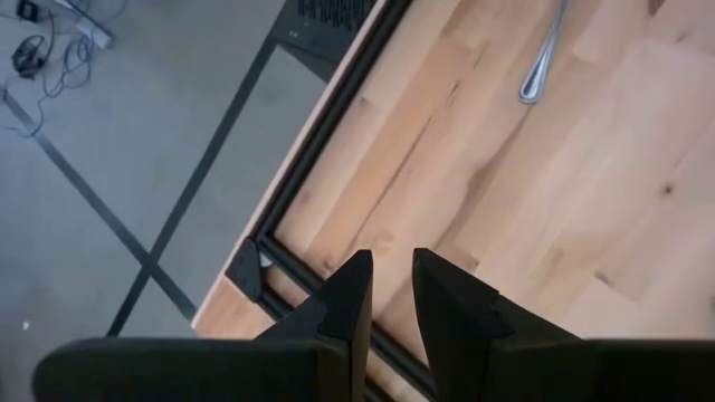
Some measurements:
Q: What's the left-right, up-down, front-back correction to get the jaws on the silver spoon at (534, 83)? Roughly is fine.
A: Right 17 cm, up 5 cm and forward 29 cm.
